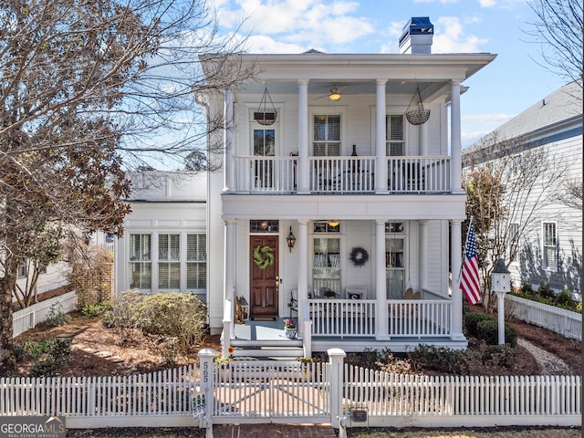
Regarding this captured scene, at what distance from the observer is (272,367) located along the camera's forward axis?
23.7 feet

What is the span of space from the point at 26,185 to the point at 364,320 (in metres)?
8.63

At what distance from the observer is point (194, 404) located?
266 inches

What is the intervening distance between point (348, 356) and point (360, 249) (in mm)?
3617

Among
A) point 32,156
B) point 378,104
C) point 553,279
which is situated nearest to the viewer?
point 32,156

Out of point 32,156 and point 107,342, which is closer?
point 32,156

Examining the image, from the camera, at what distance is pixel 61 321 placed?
39.9ft

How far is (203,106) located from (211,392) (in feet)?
20.2

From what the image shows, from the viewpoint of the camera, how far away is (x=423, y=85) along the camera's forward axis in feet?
36.2

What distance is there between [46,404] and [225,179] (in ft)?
19.1

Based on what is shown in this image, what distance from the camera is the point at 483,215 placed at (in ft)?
49.4

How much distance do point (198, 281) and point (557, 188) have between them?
45.8ft

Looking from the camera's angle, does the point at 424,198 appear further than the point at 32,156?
Yes

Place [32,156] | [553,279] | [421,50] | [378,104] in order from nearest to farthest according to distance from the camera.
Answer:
1. [32,156]
2. [378,104]
3. [421,50]
4. [553,279]

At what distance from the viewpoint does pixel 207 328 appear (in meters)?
12.0

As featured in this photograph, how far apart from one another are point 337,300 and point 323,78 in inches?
214

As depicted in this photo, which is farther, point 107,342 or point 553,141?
point 553,141

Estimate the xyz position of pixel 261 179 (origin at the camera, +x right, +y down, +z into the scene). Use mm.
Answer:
(-896, -1164, 11656)

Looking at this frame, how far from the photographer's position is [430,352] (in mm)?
8859

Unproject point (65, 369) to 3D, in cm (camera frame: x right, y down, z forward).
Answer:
(-478, 316, 838)

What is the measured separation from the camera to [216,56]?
7.85 meters

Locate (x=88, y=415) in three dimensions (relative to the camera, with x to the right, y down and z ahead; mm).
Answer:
(-3445, 3336, 6746)

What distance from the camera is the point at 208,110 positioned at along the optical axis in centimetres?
909
